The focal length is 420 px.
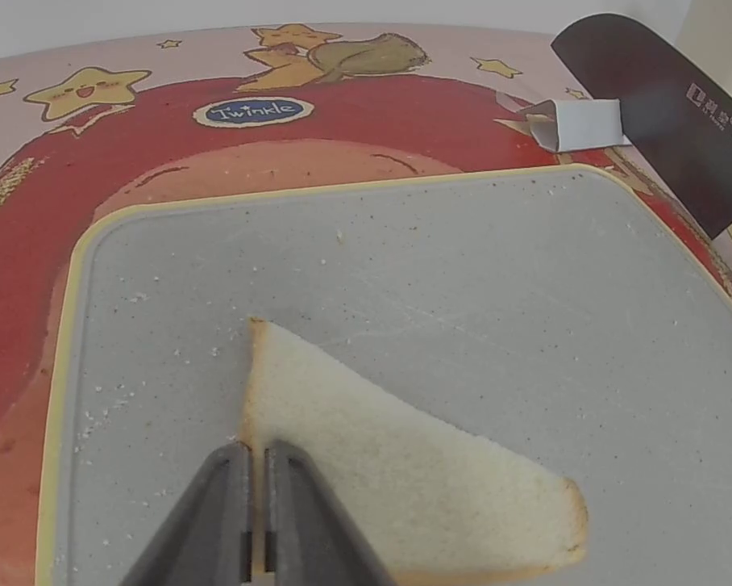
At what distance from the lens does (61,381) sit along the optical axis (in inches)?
3.75

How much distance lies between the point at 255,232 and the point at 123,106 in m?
0.14

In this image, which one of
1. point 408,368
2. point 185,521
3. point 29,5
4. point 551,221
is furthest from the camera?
point 29,5

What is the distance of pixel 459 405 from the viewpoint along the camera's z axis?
0.384ft

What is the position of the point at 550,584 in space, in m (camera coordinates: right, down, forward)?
(0.044, 0.065, 0.086)

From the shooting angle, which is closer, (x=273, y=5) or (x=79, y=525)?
(x=79, y=525)

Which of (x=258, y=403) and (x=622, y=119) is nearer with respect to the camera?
(x=258, y=403)

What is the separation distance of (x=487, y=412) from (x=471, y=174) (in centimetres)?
11.8

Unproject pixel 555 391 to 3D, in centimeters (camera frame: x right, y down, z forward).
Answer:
(5.7, 2.9, 12.6)

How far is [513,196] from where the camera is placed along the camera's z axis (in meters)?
0.19

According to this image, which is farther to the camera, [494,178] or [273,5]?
[273,5]

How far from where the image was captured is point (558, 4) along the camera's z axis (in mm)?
421

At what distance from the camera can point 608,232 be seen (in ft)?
0.60

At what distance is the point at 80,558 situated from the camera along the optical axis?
2.80 inches

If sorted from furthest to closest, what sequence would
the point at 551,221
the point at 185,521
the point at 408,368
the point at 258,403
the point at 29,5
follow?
the point at 29,5, the point at 551,221, the point at 408,368, the point at 258,403, the point at 185,521

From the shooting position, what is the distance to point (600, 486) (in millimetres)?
108

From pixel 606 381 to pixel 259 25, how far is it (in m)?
0.36

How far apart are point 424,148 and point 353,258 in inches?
3.73

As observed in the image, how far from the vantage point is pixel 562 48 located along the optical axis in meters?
0.26

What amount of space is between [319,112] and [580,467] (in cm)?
20.1

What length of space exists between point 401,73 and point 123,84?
7.54 inches

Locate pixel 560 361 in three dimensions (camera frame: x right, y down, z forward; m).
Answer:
(0.062, 0.022, 0.133)

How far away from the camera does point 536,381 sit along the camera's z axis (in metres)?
0.13
